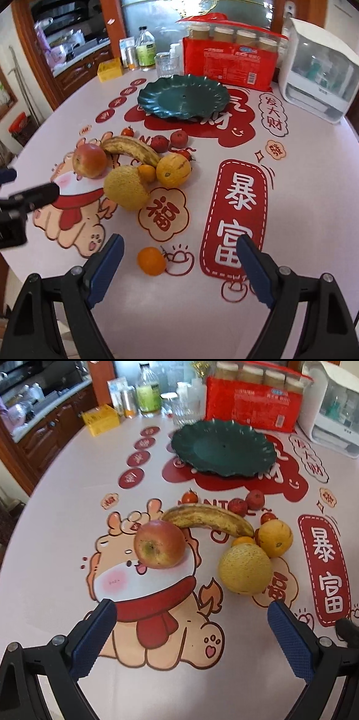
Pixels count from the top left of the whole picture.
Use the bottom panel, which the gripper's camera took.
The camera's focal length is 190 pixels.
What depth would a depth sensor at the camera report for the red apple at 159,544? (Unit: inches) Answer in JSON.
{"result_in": 8.8}

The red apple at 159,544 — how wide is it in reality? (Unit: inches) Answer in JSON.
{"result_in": 2.7}

